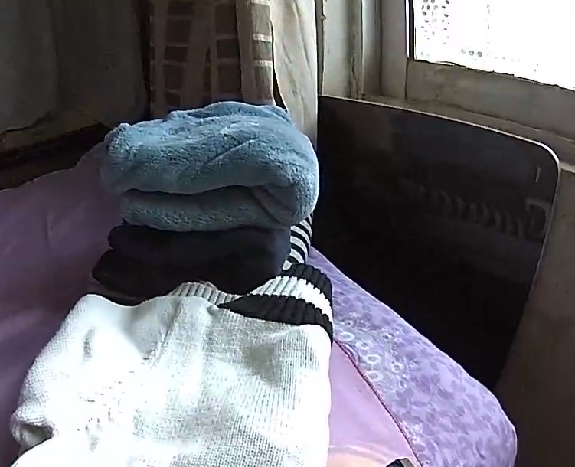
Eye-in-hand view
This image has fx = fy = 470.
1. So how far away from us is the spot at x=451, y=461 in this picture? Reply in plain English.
The spot at x=451, y=461 is at a depth of 12.0 inches.
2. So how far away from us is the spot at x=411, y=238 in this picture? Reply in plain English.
The spot at x=411, y=238 is at a depth of 27.2 inches.
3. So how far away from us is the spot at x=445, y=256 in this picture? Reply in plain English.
The spot at x=445, y=256 is at a depth of 25.6 inches.
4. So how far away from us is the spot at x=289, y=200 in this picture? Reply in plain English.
The spot at x=289, y=200 is at a depth of 15.3 inches.
